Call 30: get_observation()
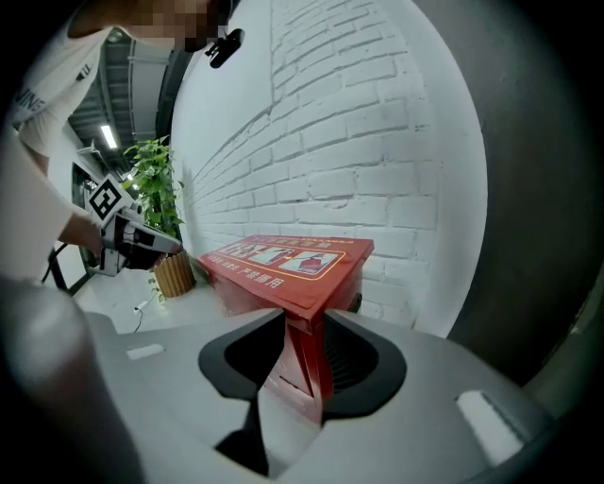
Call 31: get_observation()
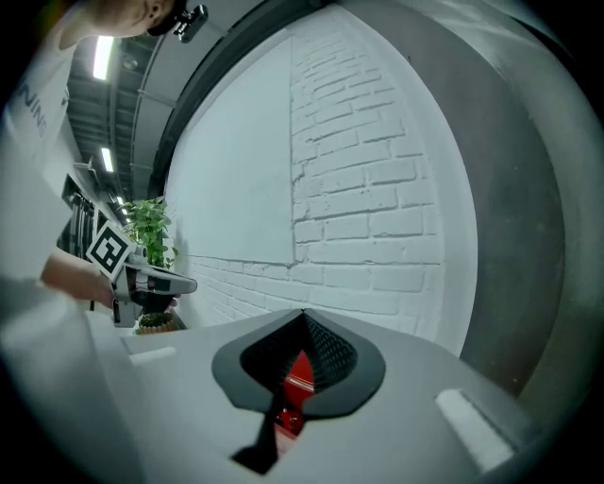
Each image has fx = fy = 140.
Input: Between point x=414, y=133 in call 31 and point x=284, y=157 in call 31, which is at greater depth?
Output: point x=284, y=157 in call 31
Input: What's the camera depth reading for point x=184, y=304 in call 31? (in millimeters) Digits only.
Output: 1195
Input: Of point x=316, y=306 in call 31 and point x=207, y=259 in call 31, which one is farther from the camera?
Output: point x=207, y=259 in call 31
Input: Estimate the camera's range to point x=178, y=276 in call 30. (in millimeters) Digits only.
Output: 1137
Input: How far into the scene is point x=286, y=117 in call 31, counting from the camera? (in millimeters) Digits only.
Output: 453
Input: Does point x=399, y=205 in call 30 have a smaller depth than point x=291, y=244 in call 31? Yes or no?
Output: Yes.
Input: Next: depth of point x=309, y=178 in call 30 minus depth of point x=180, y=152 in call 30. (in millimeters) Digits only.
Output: -873
